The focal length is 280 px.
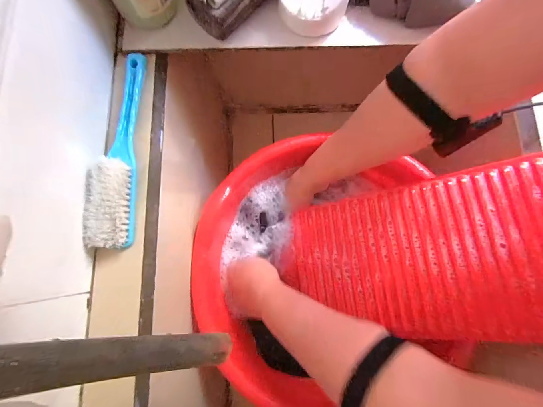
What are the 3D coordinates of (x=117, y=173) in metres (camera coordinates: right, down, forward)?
(-0.156, -0.031, 0.285)

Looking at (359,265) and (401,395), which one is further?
(359,265)

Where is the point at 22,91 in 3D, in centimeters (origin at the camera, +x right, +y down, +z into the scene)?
(-22.8, -10.2, 25.7)

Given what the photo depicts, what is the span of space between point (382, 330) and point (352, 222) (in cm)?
16.0

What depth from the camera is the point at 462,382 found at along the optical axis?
0.21 metres

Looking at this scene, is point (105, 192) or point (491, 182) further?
point (491, 182)

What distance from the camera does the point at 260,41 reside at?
1.116 feet

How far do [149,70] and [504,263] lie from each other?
1.511ft

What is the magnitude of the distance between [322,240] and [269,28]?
0.954 feet

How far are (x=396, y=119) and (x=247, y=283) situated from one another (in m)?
0.28

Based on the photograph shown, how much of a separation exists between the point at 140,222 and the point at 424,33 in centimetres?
40.4

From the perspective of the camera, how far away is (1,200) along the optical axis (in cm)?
25.0

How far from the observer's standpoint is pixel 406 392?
0.693 feet

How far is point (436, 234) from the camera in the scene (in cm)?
34.4

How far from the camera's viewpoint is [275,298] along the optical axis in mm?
355

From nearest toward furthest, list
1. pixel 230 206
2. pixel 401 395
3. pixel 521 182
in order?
pixel 401 395 → pixel 521 182 → pixel 230 206

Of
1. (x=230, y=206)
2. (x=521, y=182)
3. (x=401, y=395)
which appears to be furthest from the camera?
(x=230, y=206)

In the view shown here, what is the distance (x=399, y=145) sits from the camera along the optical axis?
0.32 meters

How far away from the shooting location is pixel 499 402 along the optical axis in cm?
19.2

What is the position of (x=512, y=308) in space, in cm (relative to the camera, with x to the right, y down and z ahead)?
(25.0, 10.8, 29.1)

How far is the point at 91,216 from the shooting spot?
0.914 feet

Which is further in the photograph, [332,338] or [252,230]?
[252,230]

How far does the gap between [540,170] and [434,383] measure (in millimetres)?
256
